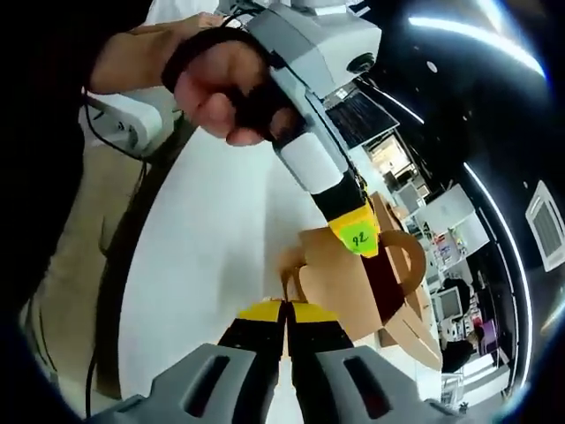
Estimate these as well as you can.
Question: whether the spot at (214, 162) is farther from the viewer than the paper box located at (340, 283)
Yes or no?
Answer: Yes.

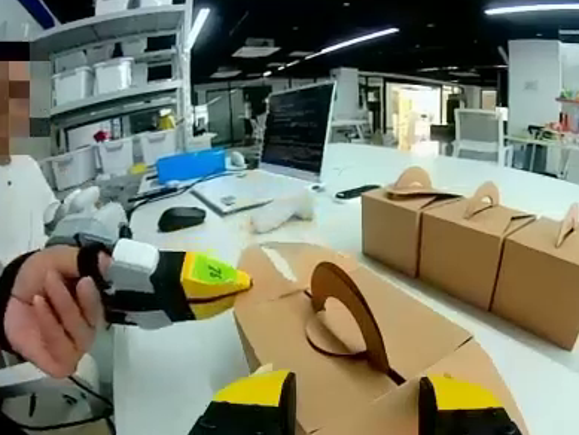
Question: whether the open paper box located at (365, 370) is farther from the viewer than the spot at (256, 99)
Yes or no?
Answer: No.

